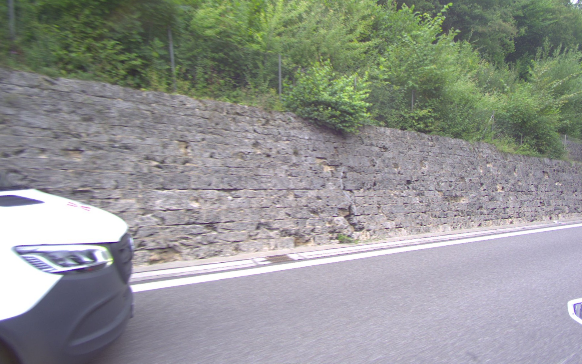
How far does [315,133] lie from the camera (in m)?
7.69

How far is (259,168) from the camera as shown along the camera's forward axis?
6.62m

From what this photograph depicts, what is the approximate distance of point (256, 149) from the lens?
675 cm

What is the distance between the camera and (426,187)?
31.3ft

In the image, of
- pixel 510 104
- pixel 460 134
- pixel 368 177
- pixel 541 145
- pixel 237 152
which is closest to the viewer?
pixel 237 152

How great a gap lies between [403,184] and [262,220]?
4.80 m

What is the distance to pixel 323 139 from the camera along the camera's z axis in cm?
778

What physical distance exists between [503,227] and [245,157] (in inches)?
367

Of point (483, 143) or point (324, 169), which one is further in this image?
point (483, 143)

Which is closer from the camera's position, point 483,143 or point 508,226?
point 508,226

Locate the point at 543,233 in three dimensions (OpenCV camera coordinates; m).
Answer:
(7.78, 1.46, 9.29)

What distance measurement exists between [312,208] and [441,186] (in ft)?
17.4

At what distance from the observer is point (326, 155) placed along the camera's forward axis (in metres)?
7.70

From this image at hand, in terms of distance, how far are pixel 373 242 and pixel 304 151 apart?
2766mm

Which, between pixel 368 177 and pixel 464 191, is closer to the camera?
pixel 368 177

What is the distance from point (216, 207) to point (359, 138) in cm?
455

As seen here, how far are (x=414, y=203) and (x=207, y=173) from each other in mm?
6216

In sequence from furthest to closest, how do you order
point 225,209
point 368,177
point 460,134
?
point 460,134, point 368,177, point 225,209

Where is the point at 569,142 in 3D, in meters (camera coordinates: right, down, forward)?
(18.22, -2.63, 19.66)

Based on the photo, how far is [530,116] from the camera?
1438cm

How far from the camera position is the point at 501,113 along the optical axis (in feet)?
45.5

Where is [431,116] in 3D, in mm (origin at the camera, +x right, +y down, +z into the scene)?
(4954, -2304, 10667)

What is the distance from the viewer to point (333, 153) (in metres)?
7.85
